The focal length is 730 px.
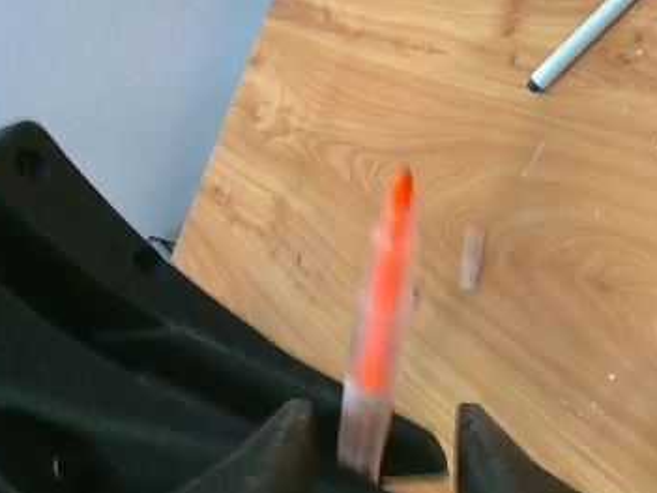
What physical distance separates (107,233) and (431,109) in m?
0.312

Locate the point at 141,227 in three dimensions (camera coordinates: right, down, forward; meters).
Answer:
(-0.188, -0.017, 0.760)

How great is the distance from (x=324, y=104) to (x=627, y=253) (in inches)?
11.83

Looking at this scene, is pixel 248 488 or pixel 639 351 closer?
pixel 248 488

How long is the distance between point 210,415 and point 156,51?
611mm

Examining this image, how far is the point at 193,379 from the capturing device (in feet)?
0.549

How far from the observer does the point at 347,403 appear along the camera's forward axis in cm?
14.6

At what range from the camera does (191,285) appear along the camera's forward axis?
0.566 ft

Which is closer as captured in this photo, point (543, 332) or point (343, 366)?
point (543, 332)

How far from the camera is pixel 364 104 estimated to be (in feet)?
1.680

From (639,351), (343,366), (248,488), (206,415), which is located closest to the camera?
(248,488)

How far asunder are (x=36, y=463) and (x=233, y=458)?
7.1cm

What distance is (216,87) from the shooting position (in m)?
0.743

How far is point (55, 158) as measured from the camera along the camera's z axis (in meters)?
0.169

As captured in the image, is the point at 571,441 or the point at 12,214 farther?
the point at 571,441

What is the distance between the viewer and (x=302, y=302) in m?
0.511

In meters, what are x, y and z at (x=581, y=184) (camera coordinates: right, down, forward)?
(0.120, -0.029, 0.340)

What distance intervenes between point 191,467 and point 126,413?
0.018 m

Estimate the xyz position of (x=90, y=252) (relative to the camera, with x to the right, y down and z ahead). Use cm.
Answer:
(-5.1, 0.2, 16.4)

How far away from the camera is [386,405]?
144 mm

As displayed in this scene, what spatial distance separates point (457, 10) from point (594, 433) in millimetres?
274

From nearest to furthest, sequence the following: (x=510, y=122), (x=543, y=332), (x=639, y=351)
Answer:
(x=639, y=351), (x=543, y=332), (x=510, y=122)

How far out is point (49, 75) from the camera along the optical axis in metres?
0.676
